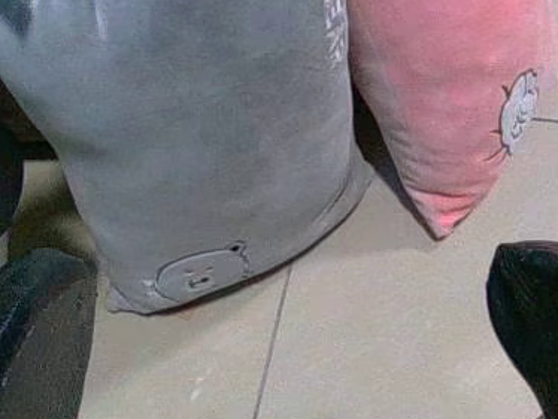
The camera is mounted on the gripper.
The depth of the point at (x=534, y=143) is 56.4 centimeters.
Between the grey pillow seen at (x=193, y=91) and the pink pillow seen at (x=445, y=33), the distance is 17.4 centimeters.
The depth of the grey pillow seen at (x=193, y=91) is 36.7 centimeters.
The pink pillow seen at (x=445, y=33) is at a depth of 40.9 centimeters.
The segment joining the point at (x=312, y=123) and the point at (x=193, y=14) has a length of 12.2 centimeters.
